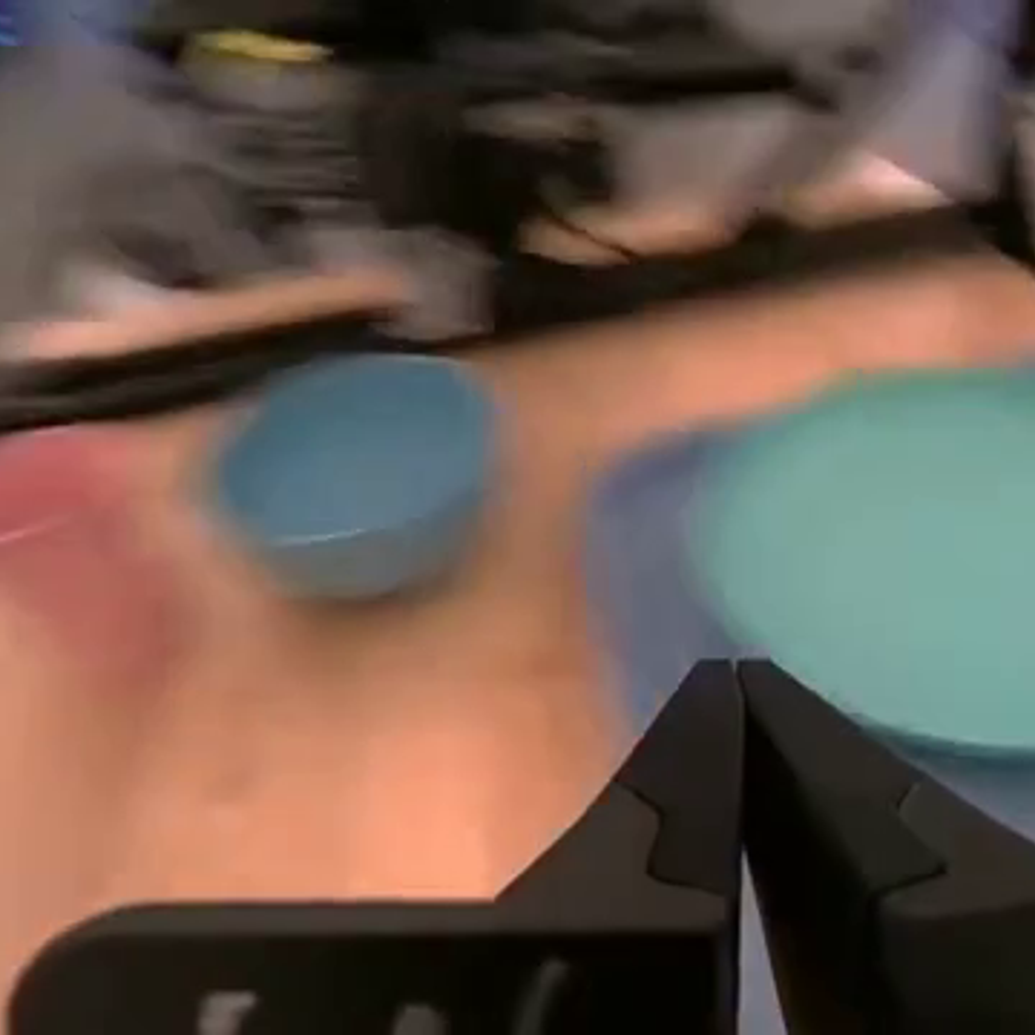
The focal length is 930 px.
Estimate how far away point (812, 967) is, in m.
0.075
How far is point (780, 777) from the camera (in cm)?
8.1
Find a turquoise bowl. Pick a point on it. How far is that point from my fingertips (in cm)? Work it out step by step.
Where the fingertips would meet: pixel (726, 691), depth ≈ 11.0 cm
Turquoise bowl: pixel (355, 461), depth ≈ 48.6 cm
Forward = object depth - fingertip depth = 48.6 - 11.0 = 37.6 cm
Right of the fingertips ≈ -15.9 cm
Down from the fingertips ≈ -5.4 cm
Total distance = sqrt(forward^2 + right^2 + down^2) = sqrt(37.6^2 + (-15.9)^2 + (-5.4)^2) = 41.2 cm
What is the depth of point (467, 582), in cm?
47.2
